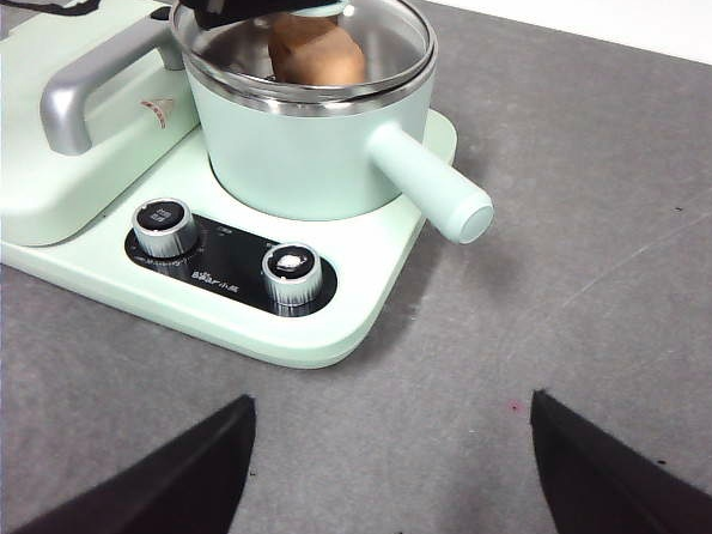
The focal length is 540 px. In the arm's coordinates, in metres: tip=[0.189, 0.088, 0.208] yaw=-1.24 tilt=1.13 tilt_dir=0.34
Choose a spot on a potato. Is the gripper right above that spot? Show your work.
Potato: pixel (315, 50)
Spot straight below the gripper: below the picture
Gap right in the picture ≈ -0.051 m
Gap up in the picture ≈ 0.273 m
Picture right, in the arm's axes = (cos(yaw), sin(yaw)) = (cos(-1.24), sin(-1.24)) = (0.325, -0.946)
Picture up, in the arm's axes = (-sin(yaw), cos(yaw)) = (0.946, 0.325)
Move = gap right * picture right + gap up * picture up = -0.051 * (0.325, -0.946) + 0.273 * (0.946, 0.325) = (0.242, 0.137) m
Target = tip + move = (0.189, 0.088) + (0.242, 0.137) = (0.431, 0.225) m
Distance to move = sqrt(0.242^2 + 0.137^2) = 0.278 m
Lined up (within 0.02 m)? 0.278 >= 0.02, so no
